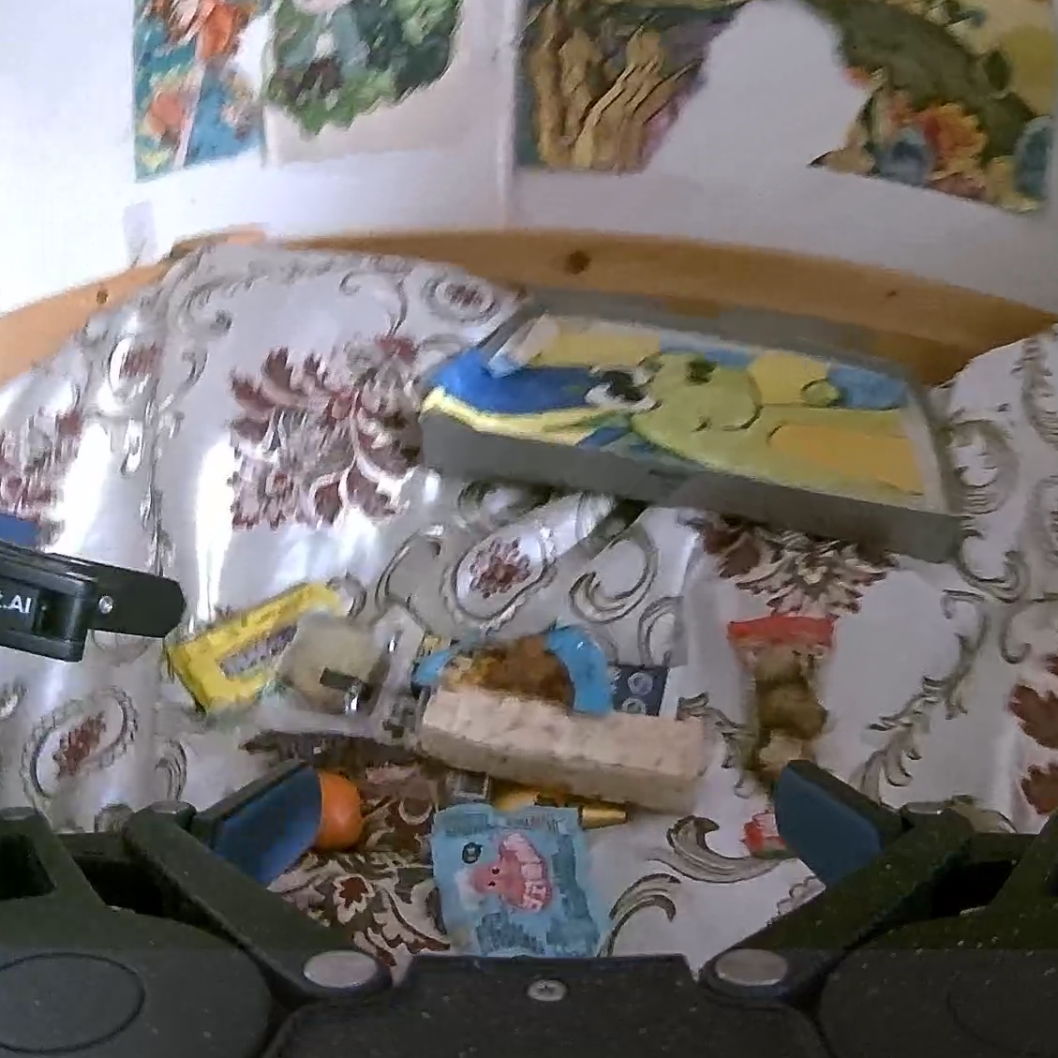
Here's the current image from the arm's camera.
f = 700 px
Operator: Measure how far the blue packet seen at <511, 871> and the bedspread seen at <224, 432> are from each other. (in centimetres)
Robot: About 35.2 centimetres.
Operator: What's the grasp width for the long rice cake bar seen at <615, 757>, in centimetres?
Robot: About 3.6 centimetres.
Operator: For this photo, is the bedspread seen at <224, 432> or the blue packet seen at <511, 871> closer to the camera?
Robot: The blue packet.
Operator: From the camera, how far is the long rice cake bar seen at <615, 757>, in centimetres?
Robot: About 30.0 centimetres.
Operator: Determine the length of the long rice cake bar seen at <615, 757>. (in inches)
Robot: About 5.1 inches.
